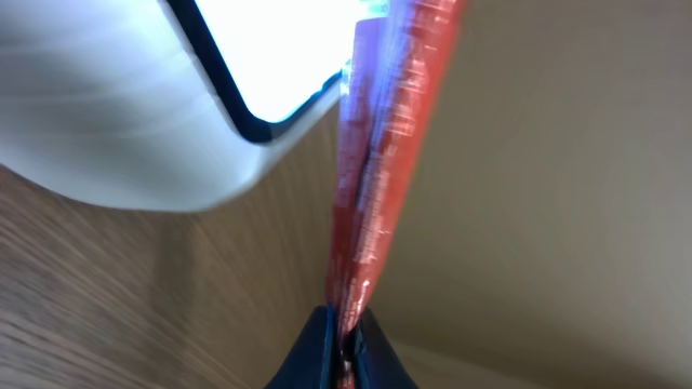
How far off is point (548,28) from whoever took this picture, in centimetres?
Estimated at 21.1 centimetres.

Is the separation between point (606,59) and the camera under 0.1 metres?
Nope

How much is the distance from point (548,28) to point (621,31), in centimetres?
I'd say 3.7 centimetres.

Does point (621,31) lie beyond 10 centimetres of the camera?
Yep

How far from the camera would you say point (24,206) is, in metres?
Approximately 0.098 metres.

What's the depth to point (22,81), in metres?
Close to 0.061 metres.

